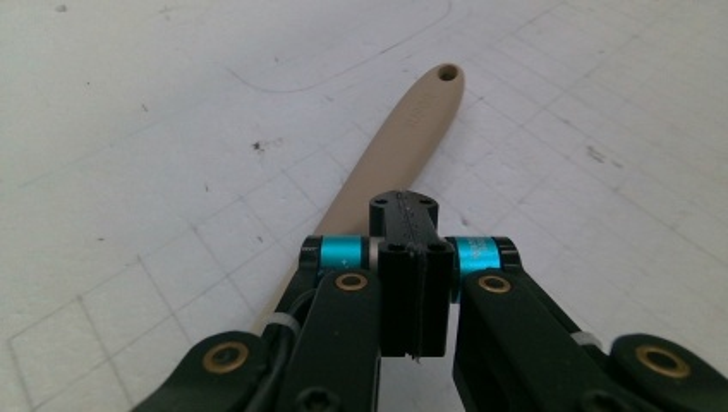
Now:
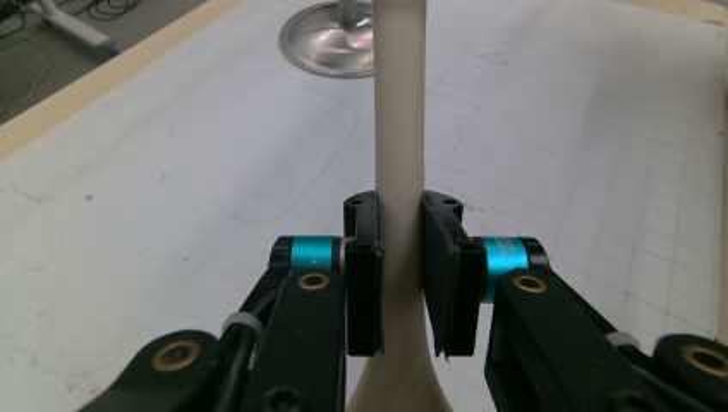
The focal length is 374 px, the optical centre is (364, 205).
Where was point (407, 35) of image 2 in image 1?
moved
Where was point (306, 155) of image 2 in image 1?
[363, 30]
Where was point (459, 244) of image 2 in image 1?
on the gripper
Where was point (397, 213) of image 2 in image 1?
moved
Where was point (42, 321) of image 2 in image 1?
out of view
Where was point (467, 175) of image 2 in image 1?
[601, 113]
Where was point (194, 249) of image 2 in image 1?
[163, 99]
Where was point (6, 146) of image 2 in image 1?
out of view
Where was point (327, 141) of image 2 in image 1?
[398, 22]
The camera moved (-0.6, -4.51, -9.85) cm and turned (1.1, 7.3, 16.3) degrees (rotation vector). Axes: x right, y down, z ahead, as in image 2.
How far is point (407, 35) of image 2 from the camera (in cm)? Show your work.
Match in image 1: it moved, so can't triangulate
Depth by eye ~ 9.5 cm
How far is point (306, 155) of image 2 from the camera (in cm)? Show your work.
Match in image 1: (363, 30)
Lens distortion: small
With the camera's turn undone = (363, 30) rotated by (-1.1, -7.3, -16.3) degrees = (267, 50)
Parallax in y = 50 - 155 = -105 px
Pixels from centre = 50 - 205 = -155 px
Depth = (focal length * move down - pixels from centre * move ahead) / parallax = (374 * (-4.51) - (-155) * (-9.85)) / (-105) = (-1686.74 - 1526.75) / (-105) = -3213.49 / (-105) = 30.6 cm
